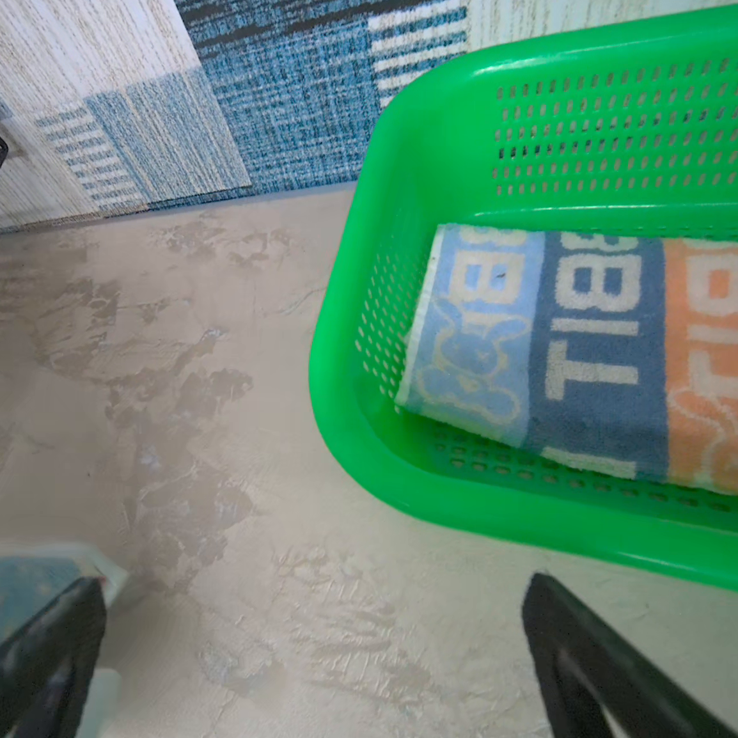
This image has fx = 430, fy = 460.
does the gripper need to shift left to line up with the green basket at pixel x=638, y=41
no

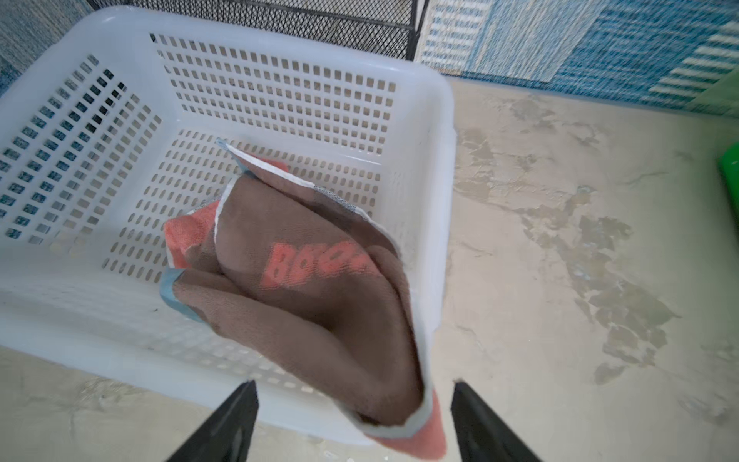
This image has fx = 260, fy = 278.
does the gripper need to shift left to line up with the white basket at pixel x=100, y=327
yes

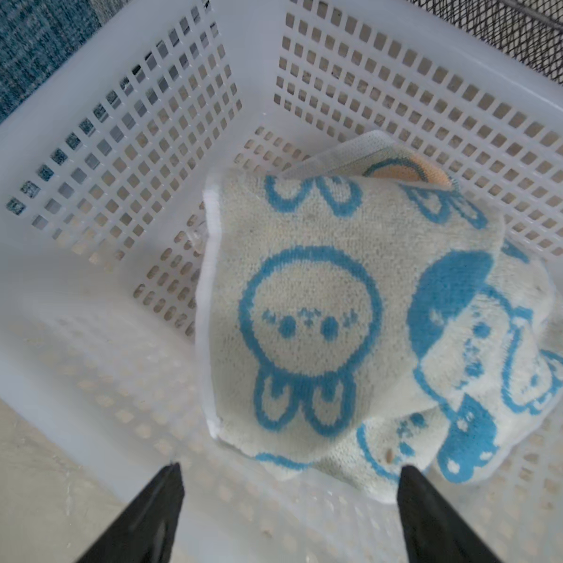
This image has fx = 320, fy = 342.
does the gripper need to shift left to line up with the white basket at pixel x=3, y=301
yes

